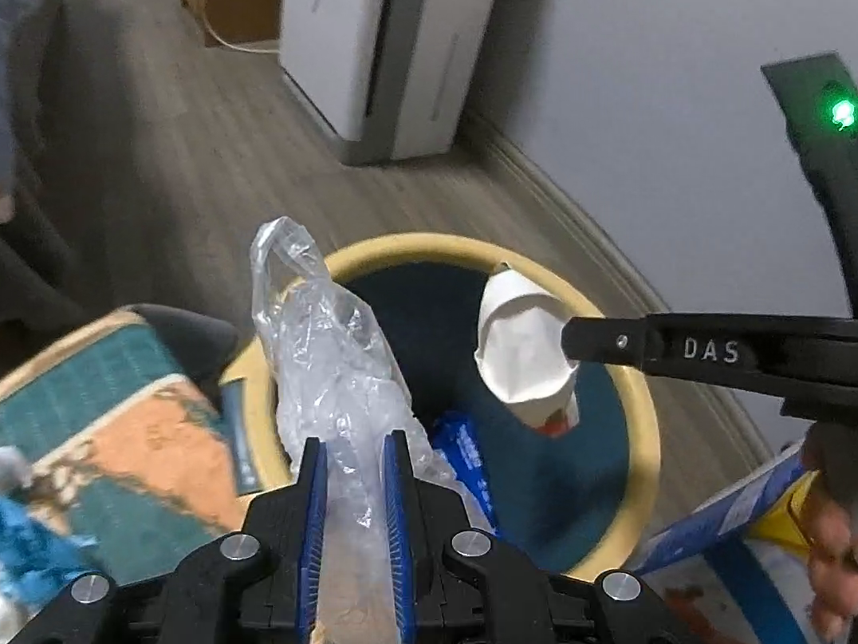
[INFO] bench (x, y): No bench in this image.
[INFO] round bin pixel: (638,395)
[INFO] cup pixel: (518,345)
